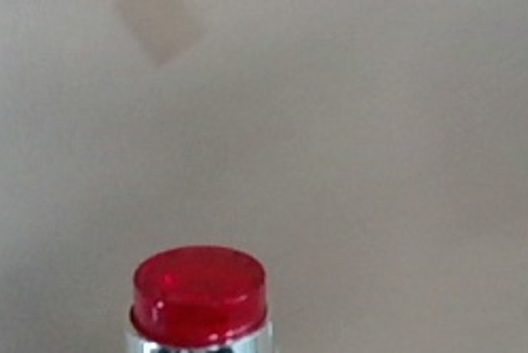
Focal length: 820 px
1. What does the red button measure across? (in m) Format: JSON
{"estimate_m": 0.02}
2. distance camera the red button
(in m) Format: JSON
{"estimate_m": 0.14}
